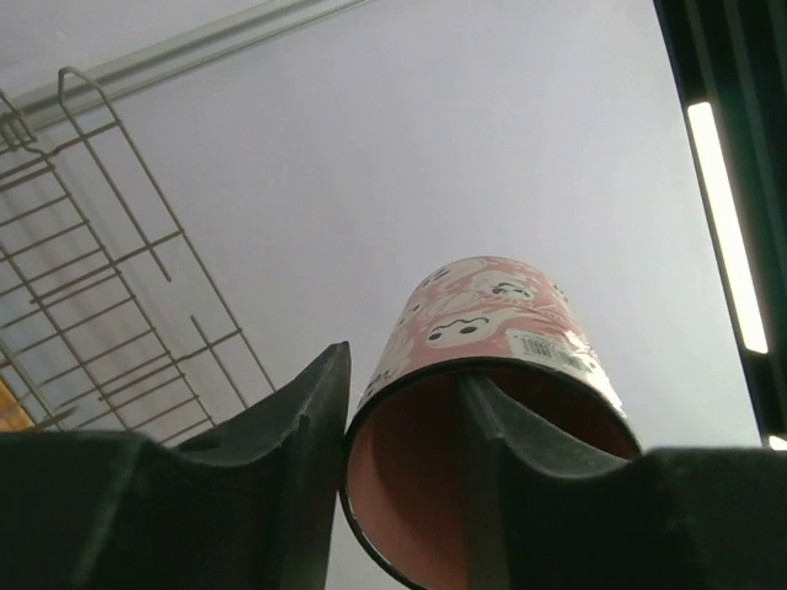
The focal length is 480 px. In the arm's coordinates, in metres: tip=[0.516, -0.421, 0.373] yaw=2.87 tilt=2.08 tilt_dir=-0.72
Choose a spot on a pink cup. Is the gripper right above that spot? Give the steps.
Pink cup: at (487, 314)
Where the gripper would land: (398, 358)
Offset right in the image ≈ 0.003 m
Offset up in the image ≈ -0.007 m (as if seen from straight overhead; perspective puts the point's pixel above the landing spot)
Image right, in the arm's axes = (cos(yaw), sin(yaw)) = (cos(2.87), sin(2.87)) = (-0.963, 0.268)
Image up, in the arm's axes = (-sin(yaw), cos(yaw)) = (-0.268, -0.963)
Move = offset right * image right + offset up * image up = 0.003 * (-0.963, 0.268) + (-0.007) * (-0.268, -0.963) = (-0.001, 0.008) m
New position = tip + move = (0.516, -0.421) + (-0.001, 0.008) = (0.515, -0.413) m
Length of the move = sqrt((-0.001)^2 + 0.008^2) = 0.008 m
Lined up (within 0.02 m)? 0.008 < 0.02, so yes
